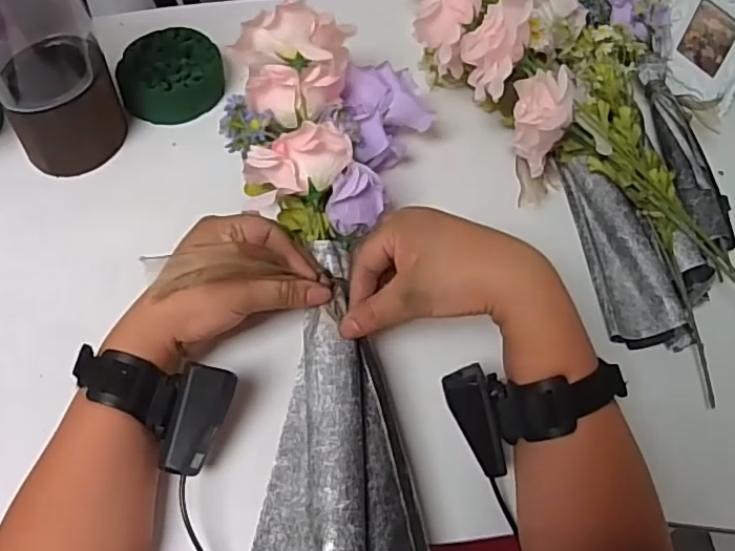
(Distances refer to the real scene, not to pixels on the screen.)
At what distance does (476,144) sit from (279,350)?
0.26m

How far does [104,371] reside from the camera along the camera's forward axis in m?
0.36

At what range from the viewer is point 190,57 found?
21.65 inches

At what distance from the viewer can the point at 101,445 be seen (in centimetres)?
34.2

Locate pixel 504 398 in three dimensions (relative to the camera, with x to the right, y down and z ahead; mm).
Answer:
(88, 75, 395)

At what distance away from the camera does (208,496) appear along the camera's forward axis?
0.40 meters

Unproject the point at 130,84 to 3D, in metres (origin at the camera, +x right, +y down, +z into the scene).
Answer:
(-0.205, -0.174, 0.532)

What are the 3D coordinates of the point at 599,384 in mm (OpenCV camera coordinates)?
(142, 62, 367)

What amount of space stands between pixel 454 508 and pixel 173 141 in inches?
15.05

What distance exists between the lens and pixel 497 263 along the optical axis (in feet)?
1.20

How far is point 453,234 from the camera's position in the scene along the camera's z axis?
37.0 cm

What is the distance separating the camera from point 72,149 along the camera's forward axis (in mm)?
501

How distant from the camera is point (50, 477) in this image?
1.086ft

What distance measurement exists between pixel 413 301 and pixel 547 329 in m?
0.08

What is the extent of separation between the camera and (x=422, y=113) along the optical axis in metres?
0.52
